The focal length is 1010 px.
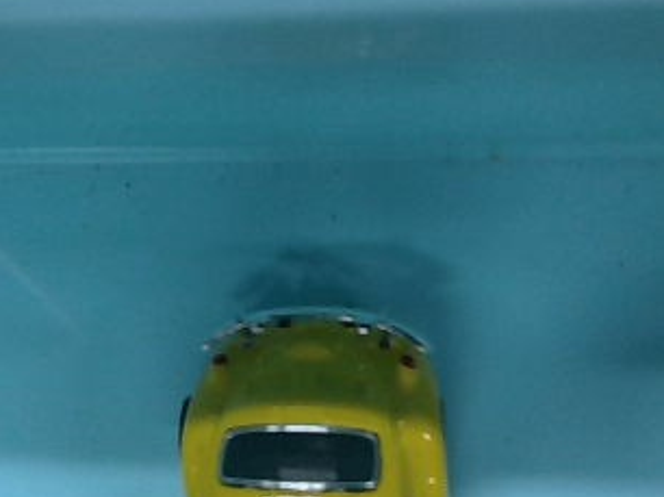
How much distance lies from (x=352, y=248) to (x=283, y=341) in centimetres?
2.6

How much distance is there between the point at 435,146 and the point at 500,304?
31 millimetres

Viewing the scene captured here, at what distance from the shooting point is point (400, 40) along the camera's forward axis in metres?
0.106

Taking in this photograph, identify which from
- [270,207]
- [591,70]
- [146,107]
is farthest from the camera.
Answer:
[270,207]

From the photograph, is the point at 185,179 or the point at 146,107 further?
the point at 185,179

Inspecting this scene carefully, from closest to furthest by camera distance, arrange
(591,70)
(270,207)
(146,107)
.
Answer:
(591,70) → (146,107) → (270,207)

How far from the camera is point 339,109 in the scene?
15.0 cm

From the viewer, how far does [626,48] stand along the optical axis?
11.4cm

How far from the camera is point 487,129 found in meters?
0.173

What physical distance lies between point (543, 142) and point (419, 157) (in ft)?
0.070

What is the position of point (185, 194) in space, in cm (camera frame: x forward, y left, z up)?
(19.2, 2.8, 1.0)

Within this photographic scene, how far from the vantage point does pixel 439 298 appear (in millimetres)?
190

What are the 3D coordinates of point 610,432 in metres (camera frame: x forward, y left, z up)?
(0.192, -0.051, -0.034)

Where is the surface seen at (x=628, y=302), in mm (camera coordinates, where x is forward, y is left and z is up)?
(190, -53, -10)

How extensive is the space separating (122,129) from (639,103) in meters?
0.080

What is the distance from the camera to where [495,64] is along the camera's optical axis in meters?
0.120

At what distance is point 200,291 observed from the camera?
0.192 m

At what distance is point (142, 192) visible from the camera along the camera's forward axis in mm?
192

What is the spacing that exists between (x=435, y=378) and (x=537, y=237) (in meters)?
0.033

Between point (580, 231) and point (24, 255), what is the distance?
0.104 m

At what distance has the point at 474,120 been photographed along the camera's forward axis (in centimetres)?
16.2

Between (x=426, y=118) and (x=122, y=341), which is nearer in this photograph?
(x=426, y=118)
